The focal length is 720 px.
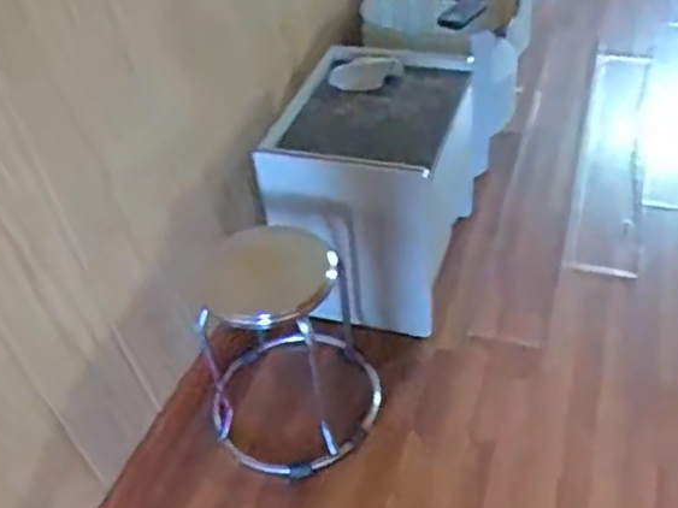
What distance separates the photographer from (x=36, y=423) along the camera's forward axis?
132.2 centimetres

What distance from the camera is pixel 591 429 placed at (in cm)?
158.5

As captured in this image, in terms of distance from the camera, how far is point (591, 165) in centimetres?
216.8

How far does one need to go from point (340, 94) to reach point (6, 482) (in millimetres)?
1048

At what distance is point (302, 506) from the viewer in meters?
1.492

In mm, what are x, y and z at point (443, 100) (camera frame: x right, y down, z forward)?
(253, -371, 1736)

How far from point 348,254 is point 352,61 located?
1.530ft

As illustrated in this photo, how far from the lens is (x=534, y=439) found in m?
1.588

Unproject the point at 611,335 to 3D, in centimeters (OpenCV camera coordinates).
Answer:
(65.1, 19.5, 169.8)

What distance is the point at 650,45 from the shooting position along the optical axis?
2462 mm

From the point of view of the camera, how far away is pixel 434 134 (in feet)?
5.678

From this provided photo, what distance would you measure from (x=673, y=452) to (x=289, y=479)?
823 mm

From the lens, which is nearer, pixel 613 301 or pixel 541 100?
pixel 613 301

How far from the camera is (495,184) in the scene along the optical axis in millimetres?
2049

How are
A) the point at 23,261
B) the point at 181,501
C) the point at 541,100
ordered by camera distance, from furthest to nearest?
the point at 541,100 → the point at 23,261 → the point at 181,501

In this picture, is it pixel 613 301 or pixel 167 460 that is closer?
pixel 167 460

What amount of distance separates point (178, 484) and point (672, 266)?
128.3 centimetres

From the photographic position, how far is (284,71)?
2450 mm

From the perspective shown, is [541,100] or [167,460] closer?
[167,460]

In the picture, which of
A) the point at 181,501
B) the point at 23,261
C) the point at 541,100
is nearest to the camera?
the point at 181,501

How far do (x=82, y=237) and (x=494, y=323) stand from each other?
3.232ft

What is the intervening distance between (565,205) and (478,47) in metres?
0.508

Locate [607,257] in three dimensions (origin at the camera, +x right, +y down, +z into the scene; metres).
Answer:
(0.683, 0.008, 1.806)
